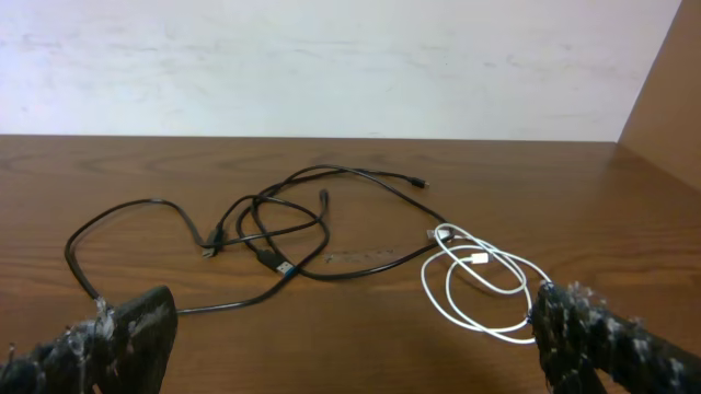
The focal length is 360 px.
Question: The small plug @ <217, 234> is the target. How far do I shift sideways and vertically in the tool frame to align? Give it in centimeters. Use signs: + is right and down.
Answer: (-13.9, 12.3)

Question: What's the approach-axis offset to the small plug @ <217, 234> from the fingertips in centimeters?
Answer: 25.2

